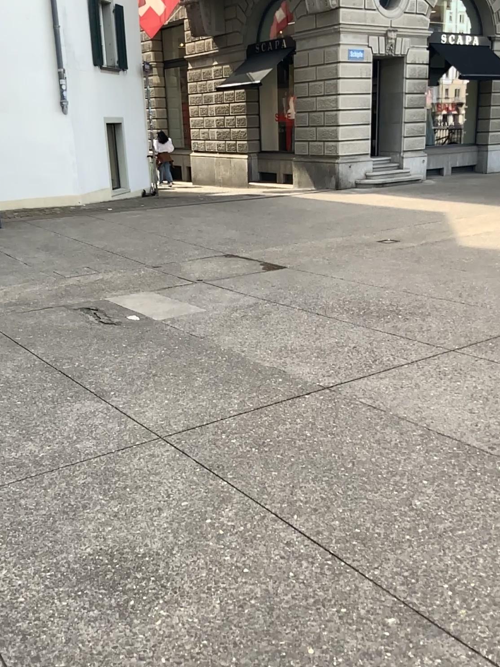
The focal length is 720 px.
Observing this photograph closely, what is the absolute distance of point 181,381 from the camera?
432 centimetres

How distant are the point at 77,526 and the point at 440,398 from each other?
6.87 feet

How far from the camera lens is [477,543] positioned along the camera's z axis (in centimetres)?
256

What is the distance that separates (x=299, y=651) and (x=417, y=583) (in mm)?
509

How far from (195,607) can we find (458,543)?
98cm

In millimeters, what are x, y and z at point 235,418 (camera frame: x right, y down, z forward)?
(-76, 450, 3774)

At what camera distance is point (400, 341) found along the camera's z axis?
4898mm

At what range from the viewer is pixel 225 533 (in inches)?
107

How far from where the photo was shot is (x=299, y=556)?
2545 mm

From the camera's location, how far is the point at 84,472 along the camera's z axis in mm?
3238

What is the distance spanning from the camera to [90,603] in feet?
7.64

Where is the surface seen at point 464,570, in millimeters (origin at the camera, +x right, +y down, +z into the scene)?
(730, 806, 2415)

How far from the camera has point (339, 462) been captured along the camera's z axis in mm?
3248

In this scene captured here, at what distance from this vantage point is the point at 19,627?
2233 millimetres

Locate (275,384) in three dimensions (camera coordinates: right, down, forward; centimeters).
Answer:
(15, 30, 422)
